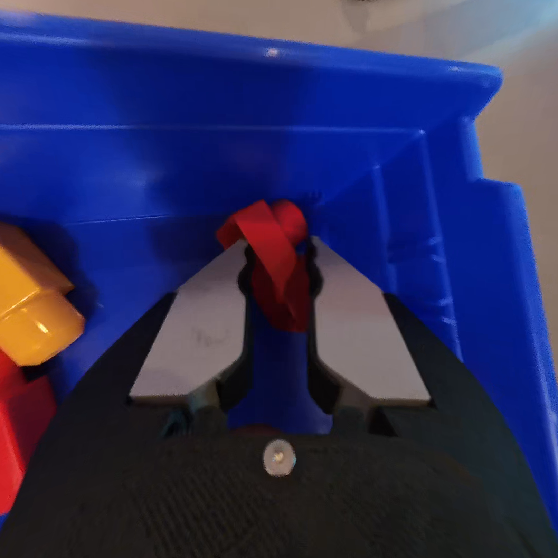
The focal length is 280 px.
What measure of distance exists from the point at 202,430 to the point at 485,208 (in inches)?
3.94

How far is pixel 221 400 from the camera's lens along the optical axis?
7.3cm

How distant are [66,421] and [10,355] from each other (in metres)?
0.077

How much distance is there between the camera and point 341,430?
0.191 feet

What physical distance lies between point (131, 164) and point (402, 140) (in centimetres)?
10.0

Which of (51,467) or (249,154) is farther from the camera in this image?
(249,154)

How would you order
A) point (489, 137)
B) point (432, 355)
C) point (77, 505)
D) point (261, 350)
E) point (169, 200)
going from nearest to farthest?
1. point (77, 505)
2. point (432, 355)
3. point (169, 200)
4. point (261, 350)
5. point (489, 137)

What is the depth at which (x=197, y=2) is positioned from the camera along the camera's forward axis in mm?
154

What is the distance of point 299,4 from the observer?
0.560 feet

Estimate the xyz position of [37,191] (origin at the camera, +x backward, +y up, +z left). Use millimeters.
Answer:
(-103, 33, 91)

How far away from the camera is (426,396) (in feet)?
0.212

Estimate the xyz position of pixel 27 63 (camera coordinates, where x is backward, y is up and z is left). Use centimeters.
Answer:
(-5.4, 4.4, 5.1)

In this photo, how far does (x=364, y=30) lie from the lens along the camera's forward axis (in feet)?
0.599

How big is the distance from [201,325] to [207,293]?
0.047ft

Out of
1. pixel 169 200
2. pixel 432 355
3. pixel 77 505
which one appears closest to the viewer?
pixel 77 505

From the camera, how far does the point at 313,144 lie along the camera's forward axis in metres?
0.099

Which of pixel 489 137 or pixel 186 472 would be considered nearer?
pixel 186 472

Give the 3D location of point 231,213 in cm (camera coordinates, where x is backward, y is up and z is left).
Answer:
(-15.8, 3.8, 2.7)

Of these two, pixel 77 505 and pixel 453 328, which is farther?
pixel 453 328

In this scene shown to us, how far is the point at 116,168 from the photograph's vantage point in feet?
0.318

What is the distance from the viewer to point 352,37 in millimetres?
180

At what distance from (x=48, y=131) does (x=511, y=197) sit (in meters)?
0.132

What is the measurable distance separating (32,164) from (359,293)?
0.113 meters
